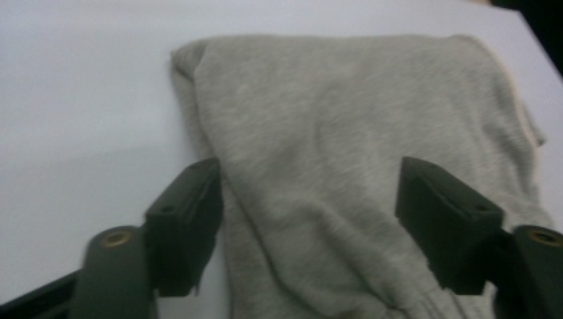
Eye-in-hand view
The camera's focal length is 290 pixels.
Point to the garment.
(x=359, y=165)
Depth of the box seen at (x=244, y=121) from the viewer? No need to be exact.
box not found
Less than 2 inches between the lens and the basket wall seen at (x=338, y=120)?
no basket wall in this image
